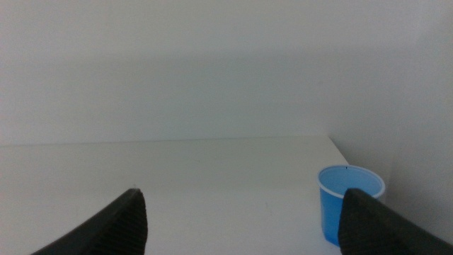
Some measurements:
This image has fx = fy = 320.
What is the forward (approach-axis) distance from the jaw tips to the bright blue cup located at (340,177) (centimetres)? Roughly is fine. 24 centimetres
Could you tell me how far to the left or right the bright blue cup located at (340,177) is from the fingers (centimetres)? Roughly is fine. Right: 13 centimetres
